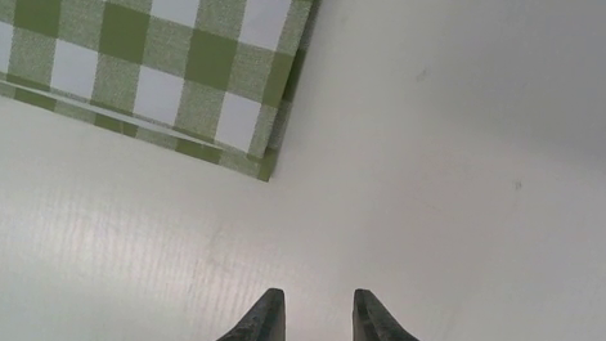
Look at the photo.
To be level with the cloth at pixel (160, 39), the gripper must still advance 160 millimeters.
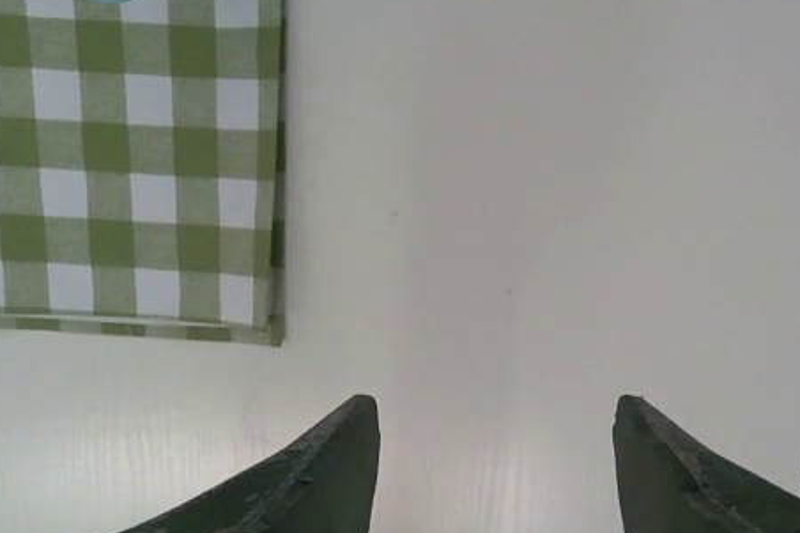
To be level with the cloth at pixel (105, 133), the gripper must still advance 225 millimeters.
